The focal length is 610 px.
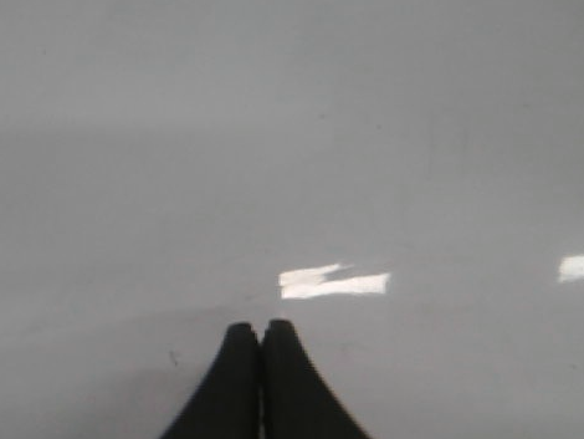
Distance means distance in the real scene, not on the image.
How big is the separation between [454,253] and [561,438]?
52mm

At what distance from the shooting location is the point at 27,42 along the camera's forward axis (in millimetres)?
149

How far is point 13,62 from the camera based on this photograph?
14.8cm

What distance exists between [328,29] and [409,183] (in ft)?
0.146

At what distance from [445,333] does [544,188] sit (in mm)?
45

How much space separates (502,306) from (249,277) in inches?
2.54

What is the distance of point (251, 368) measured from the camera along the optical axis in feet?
0.307

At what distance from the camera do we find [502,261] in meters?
0.158

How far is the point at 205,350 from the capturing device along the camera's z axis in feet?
0.500

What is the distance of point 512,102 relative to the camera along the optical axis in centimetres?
15.9

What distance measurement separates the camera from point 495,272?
15.8cm

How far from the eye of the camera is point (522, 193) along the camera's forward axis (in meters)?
0.159

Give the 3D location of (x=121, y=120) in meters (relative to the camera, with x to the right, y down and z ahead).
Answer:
(-0.043, -0.025, 0.151)

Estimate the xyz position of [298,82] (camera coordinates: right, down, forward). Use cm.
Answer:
(0.2, -3.5, 15.5)

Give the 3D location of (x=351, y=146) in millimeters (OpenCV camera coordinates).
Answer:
(15, -19, 156)

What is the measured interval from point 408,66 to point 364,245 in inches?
1.86

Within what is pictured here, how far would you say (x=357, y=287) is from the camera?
0.511 feet

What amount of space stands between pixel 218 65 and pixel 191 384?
0.264 ft
